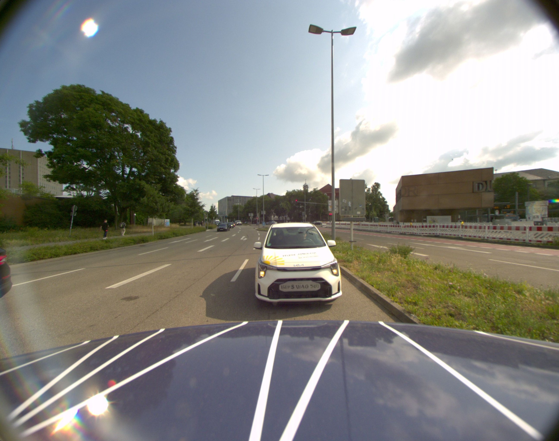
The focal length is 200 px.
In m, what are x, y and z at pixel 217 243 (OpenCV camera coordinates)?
(-5.29, 1.69, 16.35)

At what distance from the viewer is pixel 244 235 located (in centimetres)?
2377

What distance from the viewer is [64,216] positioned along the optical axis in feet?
89.4

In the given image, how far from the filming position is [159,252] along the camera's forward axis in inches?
463

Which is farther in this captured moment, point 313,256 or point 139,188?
point 139,188

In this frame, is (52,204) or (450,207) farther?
(52,204)

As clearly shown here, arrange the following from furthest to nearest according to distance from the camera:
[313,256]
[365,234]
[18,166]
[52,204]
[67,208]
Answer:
[67,208] > [52,204] > [365,234] > [18,166] > [313,256]

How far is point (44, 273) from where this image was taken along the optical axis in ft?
24.1

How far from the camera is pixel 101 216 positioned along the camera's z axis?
108 ft

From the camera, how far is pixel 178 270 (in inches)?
284

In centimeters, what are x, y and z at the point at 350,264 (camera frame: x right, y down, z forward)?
(229, 138, 645)

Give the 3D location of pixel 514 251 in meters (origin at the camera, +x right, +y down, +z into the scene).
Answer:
(11.67, 1.42, 9.78)

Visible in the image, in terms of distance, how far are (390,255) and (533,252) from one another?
789 cm

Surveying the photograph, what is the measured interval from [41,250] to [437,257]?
1864 cm

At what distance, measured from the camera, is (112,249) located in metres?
12.5

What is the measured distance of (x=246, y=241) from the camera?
16448 millimetres

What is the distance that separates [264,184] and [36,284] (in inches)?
1614

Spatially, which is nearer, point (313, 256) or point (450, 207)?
point (313, 256)

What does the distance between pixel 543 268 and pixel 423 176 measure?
76.1 feet

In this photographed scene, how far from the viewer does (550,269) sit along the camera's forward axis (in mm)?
6386

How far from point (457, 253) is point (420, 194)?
2022 centimetres

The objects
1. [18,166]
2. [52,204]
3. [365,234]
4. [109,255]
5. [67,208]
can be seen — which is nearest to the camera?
[18,166]

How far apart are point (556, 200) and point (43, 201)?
5274 inches
